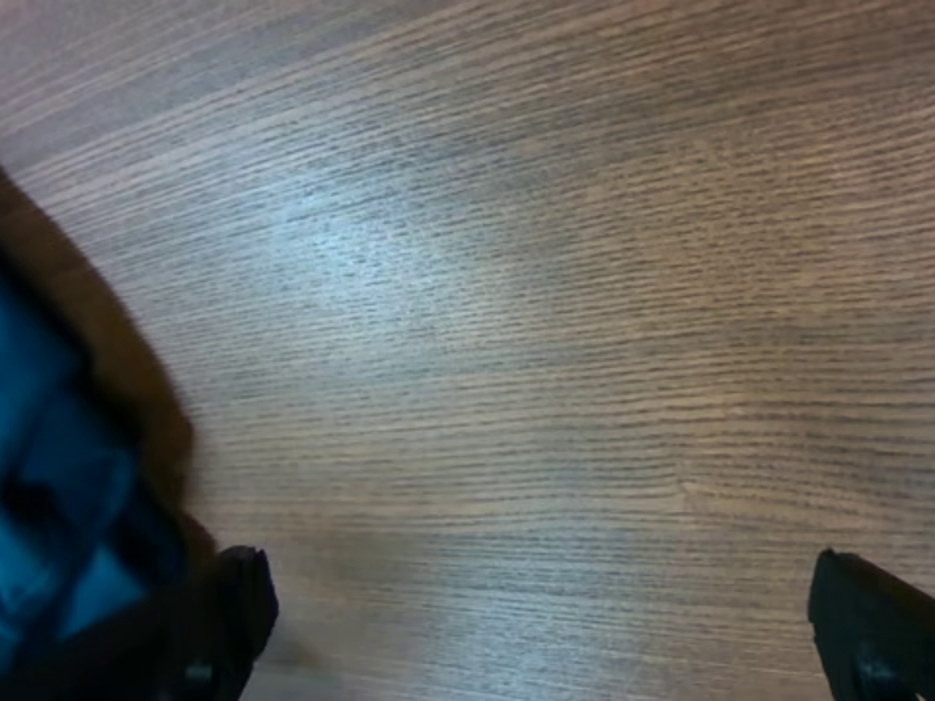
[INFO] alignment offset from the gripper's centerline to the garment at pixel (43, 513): left: 180 mm and down: 77 mm
